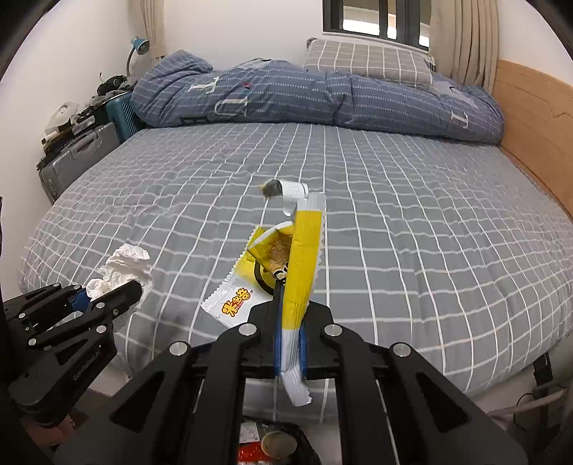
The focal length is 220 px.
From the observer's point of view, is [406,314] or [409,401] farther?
[406,314]

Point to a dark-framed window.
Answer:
(376, 18)

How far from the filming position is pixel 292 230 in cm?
14.2

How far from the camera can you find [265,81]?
687mm

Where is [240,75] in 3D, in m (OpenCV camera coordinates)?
(-0.209, -0.635, 0.703)

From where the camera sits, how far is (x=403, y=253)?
0.947 feet

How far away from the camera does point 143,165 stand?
1.809 feet

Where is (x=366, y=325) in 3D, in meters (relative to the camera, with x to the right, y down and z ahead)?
(0.077, 0.097, 0.207)

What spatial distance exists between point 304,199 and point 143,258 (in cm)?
14.2

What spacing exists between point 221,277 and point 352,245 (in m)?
0.18

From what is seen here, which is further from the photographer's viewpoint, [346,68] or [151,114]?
[151,114]

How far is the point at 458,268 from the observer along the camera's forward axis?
0.27 metres

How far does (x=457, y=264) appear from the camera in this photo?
0.27 m

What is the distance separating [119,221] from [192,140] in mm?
460

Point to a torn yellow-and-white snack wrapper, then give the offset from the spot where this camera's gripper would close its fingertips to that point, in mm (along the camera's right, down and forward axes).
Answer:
[303,271], offset (3, -22, -48)

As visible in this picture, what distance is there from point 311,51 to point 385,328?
1.15 m

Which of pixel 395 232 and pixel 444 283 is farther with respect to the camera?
pixel 395 232

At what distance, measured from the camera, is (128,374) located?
17.8 centimetres

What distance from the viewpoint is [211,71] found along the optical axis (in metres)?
0.92
